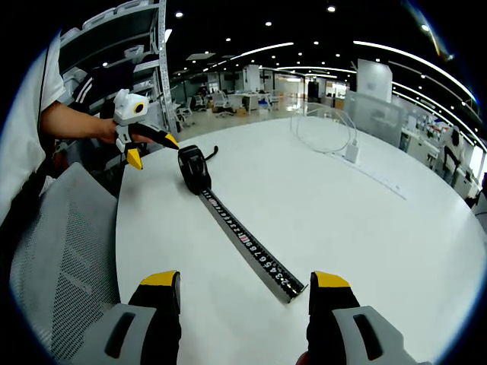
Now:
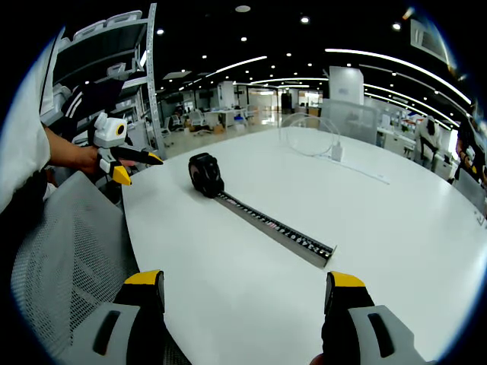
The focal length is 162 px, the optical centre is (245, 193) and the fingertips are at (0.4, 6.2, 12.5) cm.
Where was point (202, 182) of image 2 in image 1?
[187, 177]
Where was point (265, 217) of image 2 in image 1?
[240, 227]
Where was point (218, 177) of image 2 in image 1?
[205, 172]
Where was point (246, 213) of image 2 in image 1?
[223, 219]
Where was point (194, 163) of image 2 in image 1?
[181, 156]
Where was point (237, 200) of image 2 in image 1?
[219, 201]
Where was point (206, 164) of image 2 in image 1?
[191, 159]
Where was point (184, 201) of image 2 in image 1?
[170, 195]
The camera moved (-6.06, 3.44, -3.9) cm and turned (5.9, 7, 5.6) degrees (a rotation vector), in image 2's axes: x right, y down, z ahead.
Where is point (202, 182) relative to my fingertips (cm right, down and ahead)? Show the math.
In image 1: (187, 177)
Lens distortion: small
Without the rotation = (187, 177) rotated by (-5.9, -7, -5.6) degrees = (163, 200)
Shift in x = 163 − 202 = -39 px
Pixels from centre = 163 − 245 = -82 px
Depth = (focal length × move right − pixels from centre × move ahead) / shift = (162 × (-6.06) − (-82) × (-3.9)) / (-39) = (-981.72 − 319.8) / (-39) = -1301.52 / (-39) = 33.4 cm
Right of the camera ≈ -9.0 cm
Down from the camera ≈ -2.2 cm
Offset = (right, down, depth) − fingertips = (-9.0, -2.2, 33.4) − (0.4, 6.2, 12.5) = (-9.4, -8.4, 20.9) cm
Between the fingers? no
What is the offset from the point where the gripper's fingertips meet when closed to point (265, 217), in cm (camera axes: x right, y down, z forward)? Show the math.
In image 1: (240, 227)
Lens distortion: small
Without the rotation = (240, 227) rotated by (-5.9, -7, -5.6) degrees = (224, 247)
Shift in x = 224 − 265 = -41 px
Pixels from centre = 224 − 245 = -21 px
Depth = (focal length × move right − pixels from centre × move ahead) / shift = (162 × (-6.06) − (-21) × (-3.9)) / (-41) = (-981.72 − 81.9) / (-41) = -1063.62 / (-41) = 25.9 cm
Right of the camera = (x − centre x) × depth / focal length = (265 − 245) × 25.9 / 162 = 3.2 cm
Down from the camera = (y − centre y) × depth / focal length = (217 − 193) × 25.9 / 162 = 3.8 cm
Offset = (right, down, depth) − fingertips = (3.2, 3.8, 25.9) − (0.4, 6.2, 12.5) = (2.8, -2.4, 13.4) cm
Between the fingers? no
